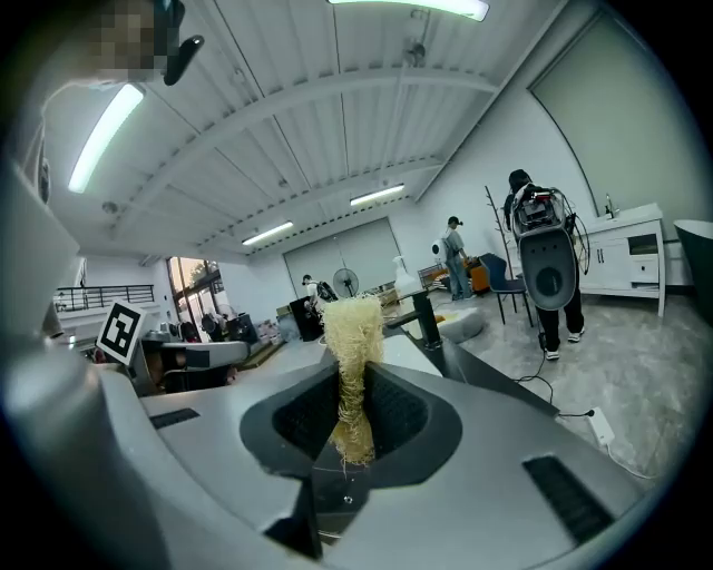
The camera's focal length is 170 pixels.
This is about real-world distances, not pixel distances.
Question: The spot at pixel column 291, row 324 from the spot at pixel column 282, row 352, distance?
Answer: approx. 91 cm

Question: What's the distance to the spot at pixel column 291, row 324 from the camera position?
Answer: approx. 455 cm

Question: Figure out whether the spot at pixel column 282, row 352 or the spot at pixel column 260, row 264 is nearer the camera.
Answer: the spot at pixel column 282, row 352

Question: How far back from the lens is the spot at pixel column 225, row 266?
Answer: approx. 471 cm

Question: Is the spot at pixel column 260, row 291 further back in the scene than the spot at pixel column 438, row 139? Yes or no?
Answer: yes

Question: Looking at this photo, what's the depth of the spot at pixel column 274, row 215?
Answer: approx. 313 cm

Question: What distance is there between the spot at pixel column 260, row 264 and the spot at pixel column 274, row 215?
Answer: approx. 224 cm

